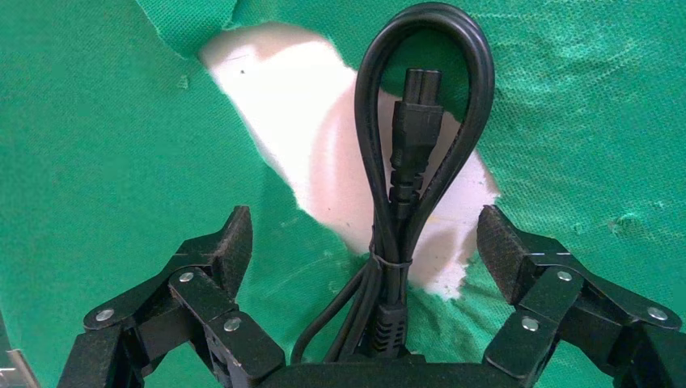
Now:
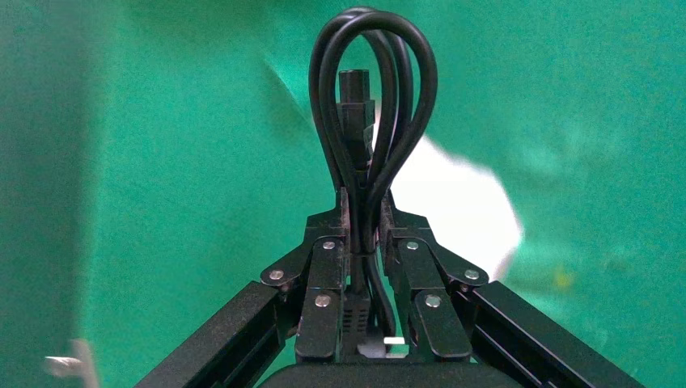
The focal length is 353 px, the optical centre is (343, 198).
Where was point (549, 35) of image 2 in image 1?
out of view
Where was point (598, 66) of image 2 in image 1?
out of view
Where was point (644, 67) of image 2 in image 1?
out of view
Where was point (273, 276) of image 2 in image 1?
on the gripper
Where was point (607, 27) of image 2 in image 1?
out of view
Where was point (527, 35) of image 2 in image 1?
out of view
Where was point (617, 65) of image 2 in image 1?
out of view
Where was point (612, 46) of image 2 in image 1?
out of view
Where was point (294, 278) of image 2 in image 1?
on the gripper
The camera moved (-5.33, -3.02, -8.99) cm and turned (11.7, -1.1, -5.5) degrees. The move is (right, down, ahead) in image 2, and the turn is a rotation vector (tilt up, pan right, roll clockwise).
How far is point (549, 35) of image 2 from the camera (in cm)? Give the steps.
In image 1: out of view, so can't triangulate
Depth ≈ 23.7 cm
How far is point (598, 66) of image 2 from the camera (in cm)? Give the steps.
In image 1: out of view, so can't triangulate
Depth ≈ 23.3 cm
